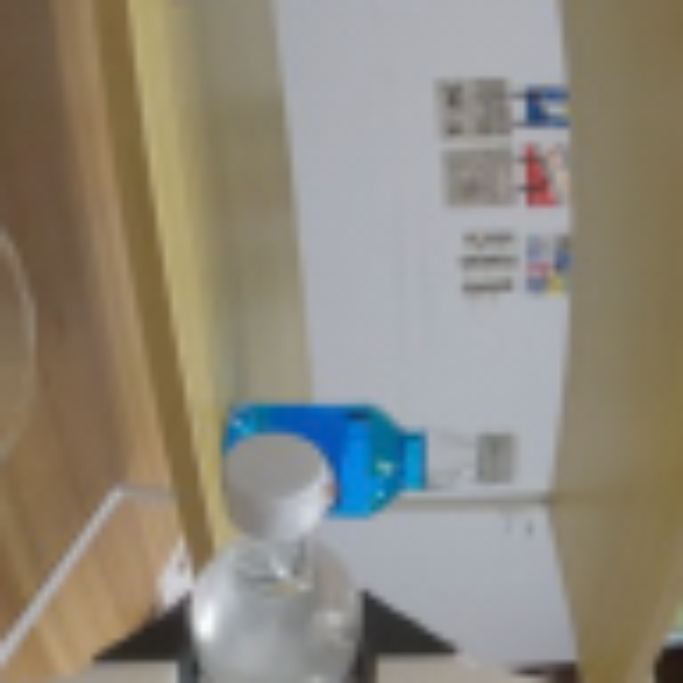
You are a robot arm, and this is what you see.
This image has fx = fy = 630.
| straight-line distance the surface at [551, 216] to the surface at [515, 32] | 0.60 metres |
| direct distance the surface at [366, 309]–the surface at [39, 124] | 1.78 metres |
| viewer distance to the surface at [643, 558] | 0.21 metres |
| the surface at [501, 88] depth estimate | 1.79 metres |
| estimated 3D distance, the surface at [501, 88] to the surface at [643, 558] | 1.84 metres |
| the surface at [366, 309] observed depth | 2.10 metres |
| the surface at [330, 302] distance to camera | 2.10 metres |
